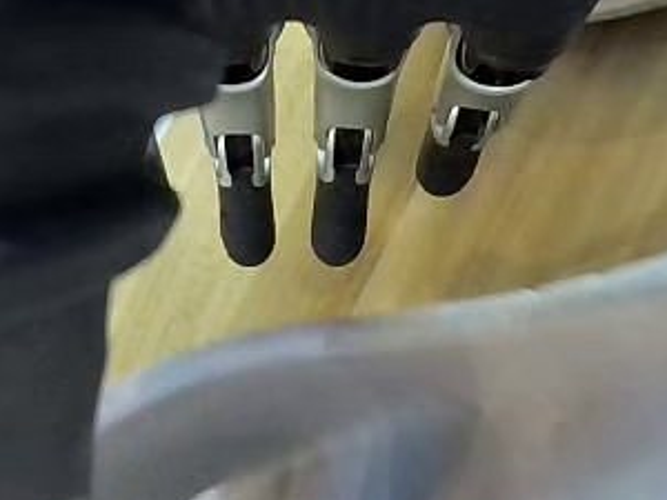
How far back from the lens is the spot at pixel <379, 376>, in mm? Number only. 162
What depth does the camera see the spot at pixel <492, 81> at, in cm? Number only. 13.4
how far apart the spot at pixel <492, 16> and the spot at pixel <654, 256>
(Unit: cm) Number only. 7.6
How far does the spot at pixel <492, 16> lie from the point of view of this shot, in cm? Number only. 8.0
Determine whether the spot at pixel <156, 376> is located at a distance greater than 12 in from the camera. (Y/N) N
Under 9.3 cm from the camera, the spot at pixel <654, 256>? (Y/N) N
